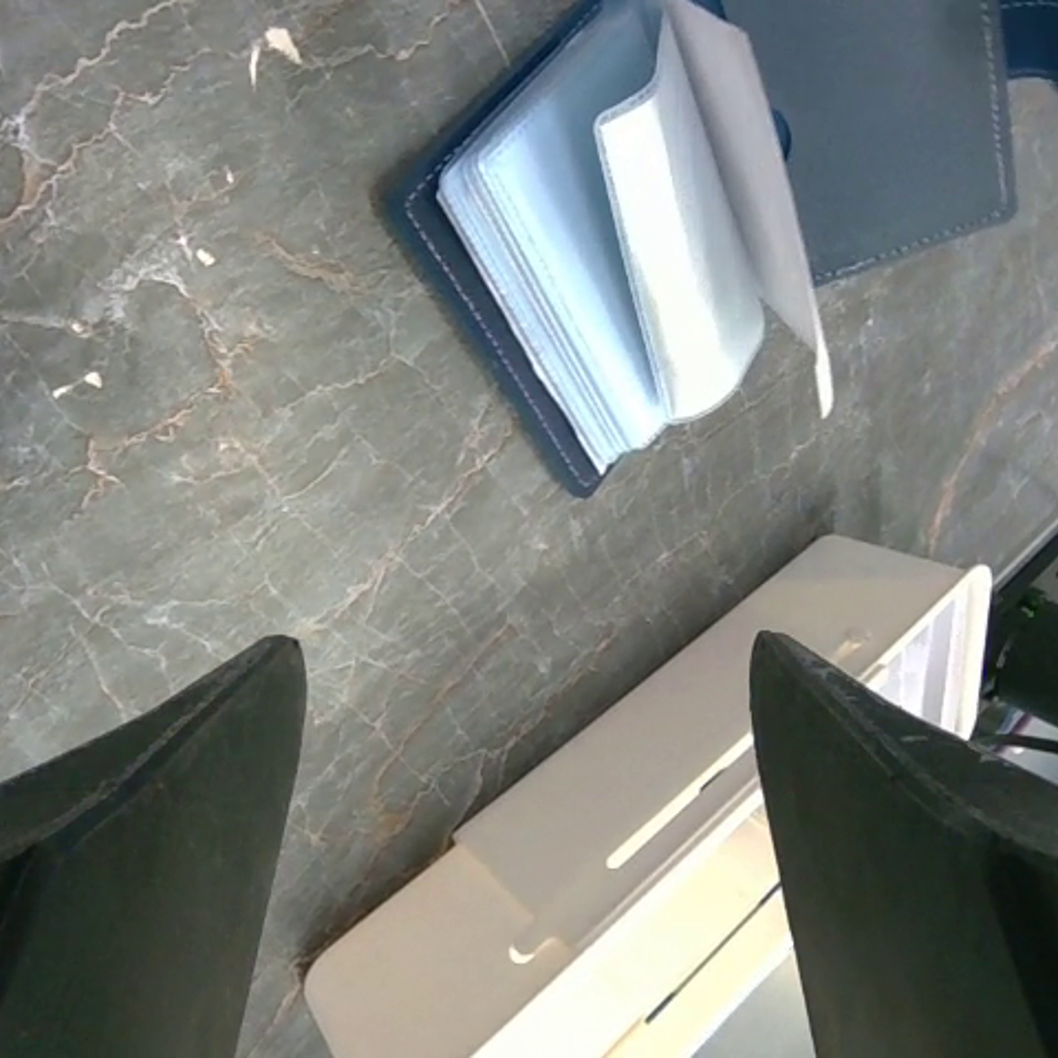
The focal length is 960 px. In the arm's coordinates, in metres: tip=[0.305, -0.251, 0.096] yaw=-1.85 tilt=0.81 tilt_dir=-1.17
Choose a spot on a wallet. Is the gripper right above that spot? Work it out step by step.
Wallet: at (724, 148)
Spot straight below the gripper: (278, 496)
Offset right in the picture ≈ 0.096 m
Offset up in the picture ≈ 0.070 m
Picture right, in the arm's axes = (cos(yaw), sin(yaw)) = (cos(-1.85), sin(-1.85)) = (-0.276, -0.961)
Picture up, in the arm's axes = (-sin(yaw), cos(yaw)) = (0.961, -0.276)
Move = offset right × picture right + offset up × picture up = 0.096 × (-0.276, -0.961) + 0.070 × (0.961, -0.276) = (0.041, -0.112) m
New position = tip + move = (0.305, -0.251) + (0.041, -0.112) = (0.346, -0.363) m
Distance to move = √(0.041² + (-0.112)²) = 0.119 m
Lined up (within 0.02 m)? 0.119 ≥ 0.02, so no
